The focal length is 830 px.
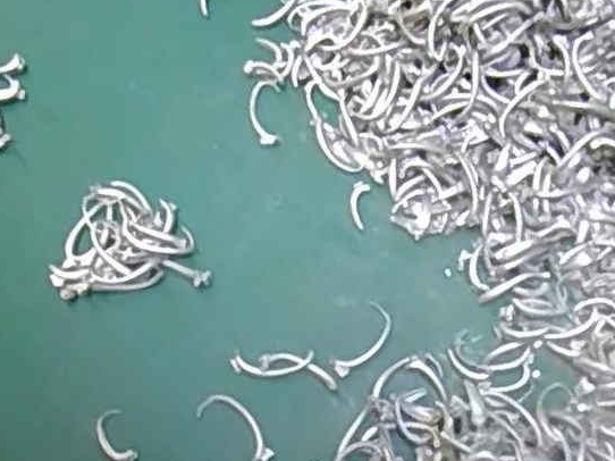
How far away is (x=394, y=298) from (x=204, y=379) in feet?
0.26

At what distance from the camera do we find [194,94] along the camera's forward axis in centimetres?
36.3

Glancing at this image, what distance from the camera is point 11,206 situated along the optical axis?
1.129ft

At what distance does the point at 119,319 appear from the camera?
327 mm

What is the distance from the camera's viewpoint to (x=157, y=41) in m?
0.37

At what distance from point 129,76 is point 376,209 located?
0.411 feet

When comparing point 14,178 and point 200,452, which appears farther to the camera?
point 14,178

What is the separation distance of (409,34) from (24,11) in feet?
0.57

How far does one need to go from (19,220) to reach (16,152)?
3.3 cm

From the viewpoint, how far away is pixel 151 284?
0.33 m

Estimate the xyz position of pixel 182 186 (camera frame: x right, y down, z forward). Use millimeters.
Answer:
(-52, -18, 347)

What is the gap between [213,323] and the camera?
325 millimetres

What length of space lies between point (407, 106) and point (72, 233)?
14.7 cm

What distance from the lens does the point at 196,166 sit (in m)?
0.35

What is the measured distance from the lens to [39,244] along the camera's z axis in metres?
0.33

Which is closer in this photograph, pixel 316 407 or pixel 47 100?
pixel 316 407

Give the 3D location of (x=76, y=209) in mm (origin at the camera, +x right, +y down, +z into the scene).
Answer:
(-94, -9, 341)

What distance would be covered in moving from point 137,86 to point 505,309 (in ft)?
0.61

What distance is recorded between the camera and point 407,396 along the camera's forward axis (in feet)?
1.02

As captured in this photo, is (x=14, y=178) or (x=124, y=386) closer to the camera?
(x=124, y=386)

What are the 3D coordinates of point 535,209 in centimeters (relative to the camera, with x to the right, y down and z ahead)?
(9.2, -0.8, 33.0)
